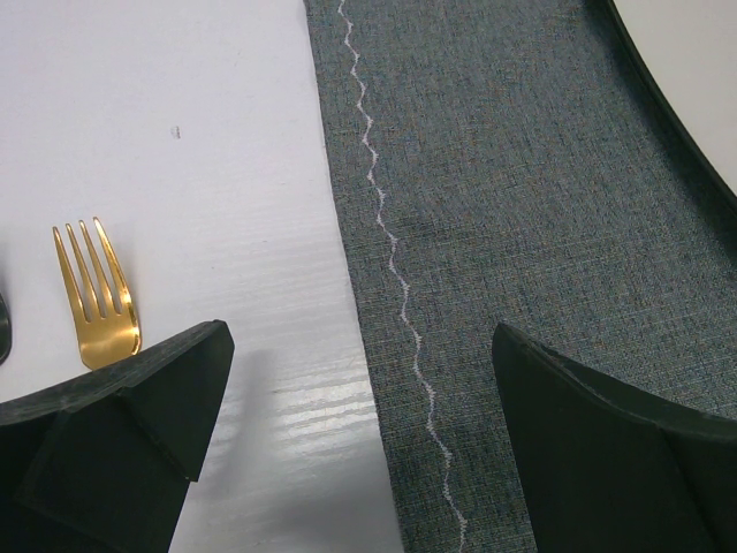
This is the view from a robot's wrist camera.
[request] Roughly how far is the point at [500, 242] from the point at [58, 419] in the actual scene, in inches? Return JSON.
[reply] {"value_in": 6.6}
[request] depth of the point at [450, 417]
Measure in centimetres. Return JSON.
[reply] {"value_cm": 16.9}
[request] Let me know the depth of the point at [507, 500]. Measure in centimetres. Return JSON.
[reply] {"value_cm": 16.0}
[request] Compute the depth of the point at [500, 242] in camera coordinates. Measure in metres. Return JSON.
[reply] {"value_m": 0.196}
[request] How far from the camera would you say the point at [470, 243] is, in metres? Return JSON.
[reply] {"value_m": 0.195}
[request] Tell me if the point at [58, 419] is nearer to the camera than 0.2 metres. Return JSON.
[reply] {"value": true}
